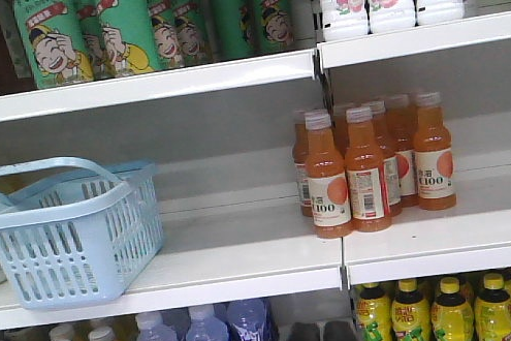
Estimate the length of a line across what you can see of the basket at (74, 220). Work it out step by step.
Actual span ≈ 20.8 cm
Edge pixels: (67, 157), (84, 305)
Apparent span = √((84 − 67)² + (305 − 157)²) = 149 px
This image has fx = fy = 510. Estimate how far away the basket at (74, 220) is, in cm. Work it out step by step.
Depth = focal length × actual span / apparent span = 510 × 20.8 / 149 = 71.2 cm
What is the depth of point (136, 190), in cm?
80.8
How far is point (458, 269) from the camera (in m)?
0.720
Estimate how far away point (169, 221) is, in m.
1.058
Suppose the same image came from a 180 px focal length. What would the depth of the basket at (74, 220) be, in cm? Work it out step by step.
Depth = focal length × actual span / apparent span = 180 × 20.8 / 149 = 25.1 cm
